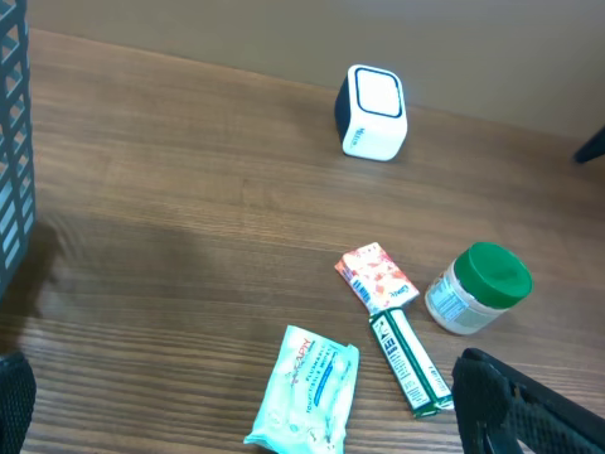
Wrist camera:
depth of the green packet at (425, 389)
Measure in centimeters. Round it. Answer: Approx. 36 centimeters
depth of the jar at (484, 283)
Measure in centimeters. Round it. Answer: Approx. 37 centimeters
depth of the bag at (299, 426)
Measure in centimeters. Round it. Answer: Approx. 31 centimeters
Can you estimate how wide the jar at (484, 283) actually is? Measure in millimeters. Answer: Approx. 65 millimeters
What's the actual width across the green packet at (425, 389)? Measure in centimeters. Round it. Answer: Approx. 3 centimeters
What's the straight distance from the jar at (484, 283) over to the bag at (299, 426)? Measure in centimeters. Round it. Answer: Approx. 22 centimeters
